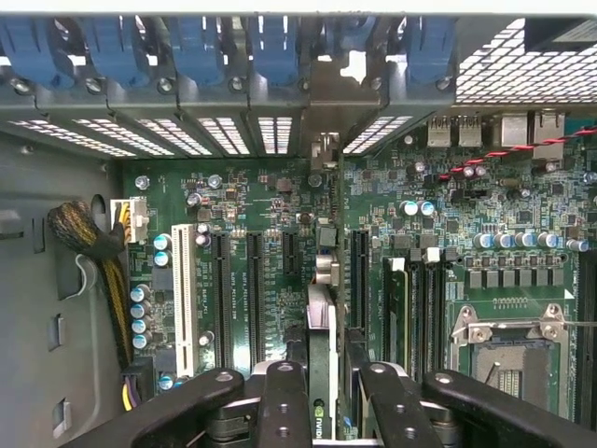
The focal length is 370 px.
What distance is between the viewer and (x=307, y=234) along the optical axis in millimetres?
219

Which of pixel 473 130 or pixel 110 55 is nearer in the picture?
pixel 110 55

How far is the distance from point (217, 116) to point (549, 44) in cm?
9.3

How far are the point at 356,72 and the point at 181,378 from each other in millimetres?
191

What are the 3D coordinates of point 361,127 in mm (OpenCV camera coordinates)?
(24, -38, 140)

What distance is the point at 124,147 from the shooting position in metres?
0.172

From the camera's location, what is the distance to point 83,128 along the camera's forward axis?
0.129 metres

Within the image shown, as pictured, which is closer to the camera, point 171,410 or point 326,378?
point 171,410

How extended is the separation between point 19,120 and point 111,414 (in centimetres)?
16.5

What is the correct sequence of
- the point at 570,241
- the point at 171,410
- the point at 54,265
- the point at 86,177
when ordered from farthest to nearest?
the point at 570,241
the point at 86,177
the point at 54,265
the point at 171,410

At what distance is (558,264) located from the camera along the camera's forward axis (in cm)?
22.8

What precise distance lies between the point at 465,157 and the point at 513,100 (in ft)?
0.157

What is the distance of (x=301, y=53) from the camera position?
10.4 centimetres

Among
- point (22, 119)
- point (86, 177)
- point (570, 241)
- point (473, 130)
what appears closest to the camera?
point (22, 119)

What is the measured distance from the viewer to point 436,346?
0.731 feet

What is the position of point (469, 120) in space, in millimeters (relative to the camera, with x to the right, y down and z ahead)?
(96, -60, 203)

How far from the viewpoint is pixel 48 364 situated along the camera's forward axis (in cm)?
15.3

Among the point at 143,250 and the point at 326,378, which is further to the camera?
the point at 143,250

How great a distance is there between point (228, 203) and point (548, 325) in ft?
0.689

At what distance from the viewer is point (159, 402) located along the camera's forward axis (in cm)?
8.7

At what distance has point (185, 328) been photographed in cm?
20.6

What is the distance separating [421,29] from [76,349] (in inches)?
7.57

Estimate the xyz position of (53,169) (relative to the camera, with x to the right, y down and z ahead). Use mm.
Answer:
(-105, -26, 157)
